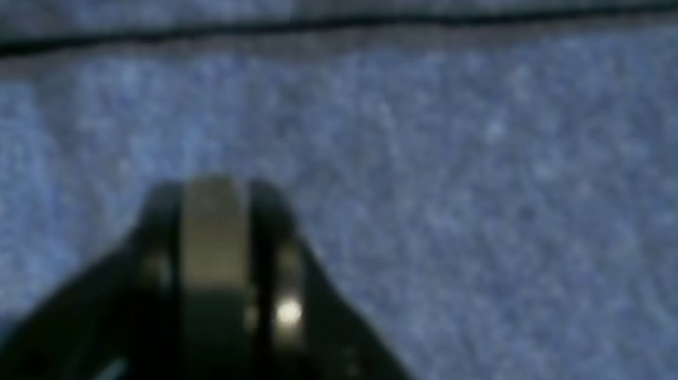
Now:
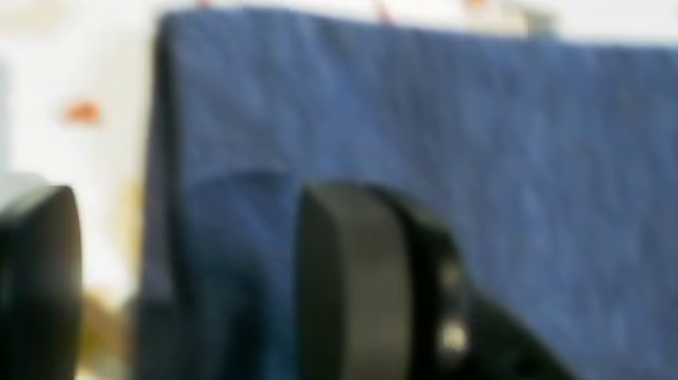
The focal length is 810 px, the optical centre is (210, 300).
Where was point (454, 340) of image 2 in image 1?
on the gripper
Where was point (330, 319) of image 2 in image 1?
on the gripper
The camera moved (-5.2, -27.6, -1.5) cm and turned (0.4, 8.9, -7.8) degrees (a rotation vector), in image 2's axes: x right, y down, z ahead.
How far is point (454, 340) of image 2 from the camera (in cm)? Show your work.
Match in image 1: it moves with the camera, so can't triangulate
Depth ≈ 8.5 cm
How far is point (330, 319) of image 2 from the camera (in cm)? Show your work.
Match in image 1: it moves with the camera, so can't triangulate
Depth ≈ 9.4 cm
